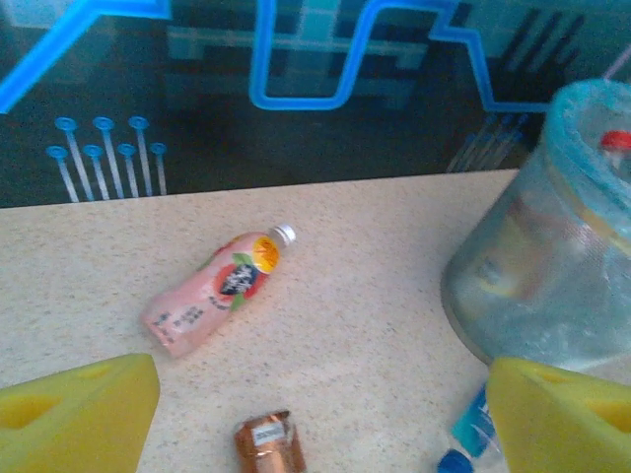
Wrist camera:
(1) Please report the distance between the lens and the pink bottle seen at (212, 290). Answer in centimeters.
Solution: 41.7 centimeters.
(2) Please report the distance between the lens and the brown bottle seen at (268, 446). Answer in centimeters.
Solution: 33.4 centimeters.
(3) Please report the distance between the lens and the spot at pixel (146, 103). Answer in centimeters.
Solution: 42.9 centimeters.
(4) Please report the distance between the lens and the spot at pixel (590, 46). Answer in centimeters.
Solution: 56.8 centimeters.
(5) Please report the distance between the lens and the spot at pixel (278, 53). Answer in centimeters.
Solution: 43.0 centimeters.
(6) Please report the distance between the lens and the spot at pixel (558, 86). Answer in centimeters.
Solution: 61.9 centimeters.
